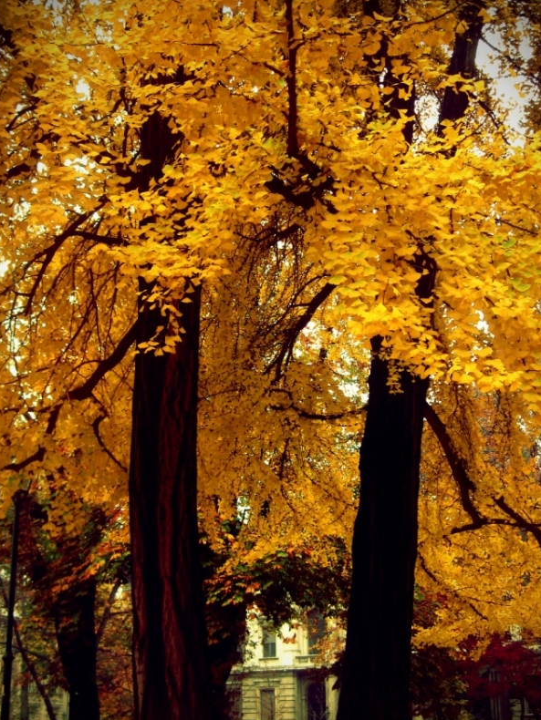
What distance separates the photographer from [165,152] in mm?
9024

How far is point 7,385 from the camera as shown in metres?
8.48

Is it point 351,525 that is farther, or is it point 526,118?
point 351,525

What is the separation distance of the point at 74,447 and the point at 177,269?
437 centimetres

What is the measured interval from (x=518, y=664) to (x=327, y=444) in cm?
1464

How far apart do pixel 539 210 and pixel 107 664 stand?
33.4m

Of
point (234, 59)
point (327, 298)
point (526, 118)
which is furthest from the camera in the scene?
point (327, 298)

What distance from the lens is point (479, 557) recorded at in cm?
1327

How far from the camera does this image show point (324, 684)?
40.6m

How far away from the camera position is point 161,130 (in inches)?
356

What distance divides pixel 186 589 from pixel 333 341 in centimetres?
637

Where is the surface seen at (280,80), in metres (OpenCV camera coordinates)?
(0.08, -2.27, 6.71)

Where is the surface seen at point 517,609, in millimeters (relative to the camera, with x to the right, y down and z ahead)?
(4090, 4127, 13531)

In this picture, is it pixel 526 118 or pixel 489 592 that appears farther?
pixel 489 592

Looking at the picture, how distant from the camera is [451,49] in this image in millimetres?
10060

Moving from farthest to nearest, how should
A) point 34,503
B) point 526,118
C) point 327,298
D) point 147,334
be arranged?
point 34,503 → point 327,298 → point 526,118 → point 147,334

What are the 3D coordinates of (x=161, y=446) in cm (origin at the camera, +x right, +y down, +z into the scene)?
(-104, 82, 783)

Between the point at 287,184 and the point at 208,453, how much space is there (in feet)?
15.4

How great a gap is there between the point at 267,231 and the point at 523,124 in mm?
3653

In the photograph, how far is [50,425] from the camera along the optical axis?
8.85 m

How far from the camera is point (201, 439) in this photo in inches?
426

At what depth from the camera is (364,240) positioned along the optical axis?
6229 millimetres

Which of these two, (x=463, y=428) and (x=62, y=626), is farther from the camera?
(x=62, y=626)
